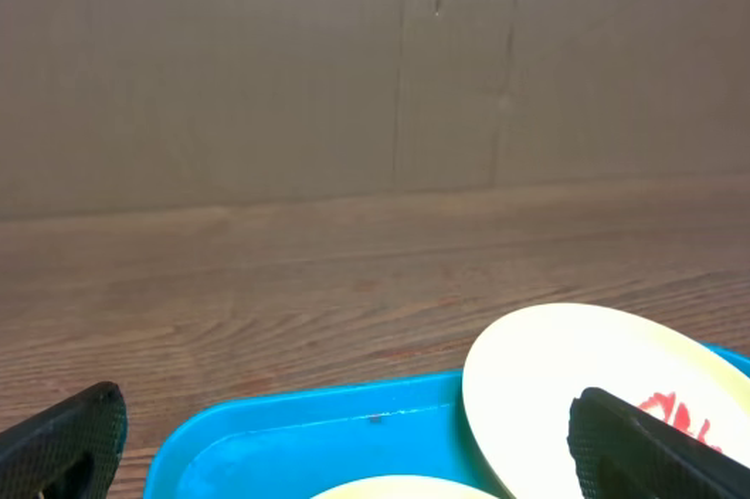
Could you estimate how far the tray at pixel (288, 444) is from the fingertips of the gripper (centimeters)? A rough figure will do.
~21 cm
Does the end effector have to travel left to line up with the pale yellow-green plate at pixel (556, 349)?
nope
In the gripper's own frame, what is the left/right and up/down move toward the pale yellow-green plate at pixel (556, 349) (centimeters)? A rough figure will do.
right 15 cm; down 14 cm
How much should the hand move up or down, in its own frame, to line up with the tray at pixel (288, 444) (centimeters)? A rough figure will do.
down 16 cm
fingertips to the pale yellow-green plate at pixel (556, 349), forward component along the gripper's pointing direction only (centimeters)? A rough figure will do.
~19 cm
